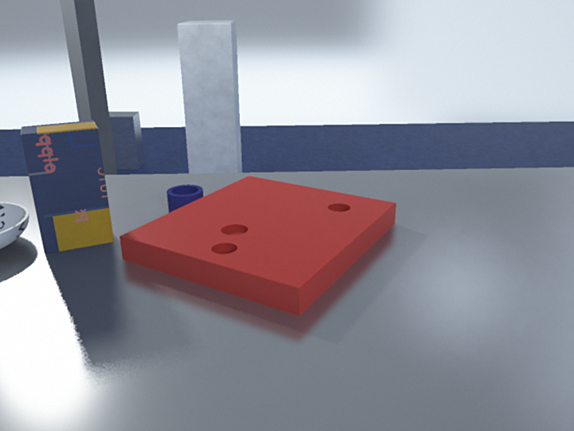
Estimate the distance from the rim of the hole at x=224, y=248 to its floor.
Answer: approximately 0.007 metres
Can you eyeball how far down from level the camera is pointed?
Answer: approximately 22 deg
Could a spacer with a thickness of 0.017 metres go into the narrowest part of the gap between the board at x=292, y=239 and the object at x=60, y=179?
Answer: yes
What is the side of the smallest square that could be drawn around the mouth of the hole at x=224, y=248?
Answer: approximately 0.018 metres
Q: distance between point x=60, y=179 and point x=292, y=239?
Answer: approximately 0.178 metres
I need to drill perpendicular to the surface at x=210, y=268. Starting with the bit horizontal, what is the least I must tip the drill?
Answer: approximately 0 deg
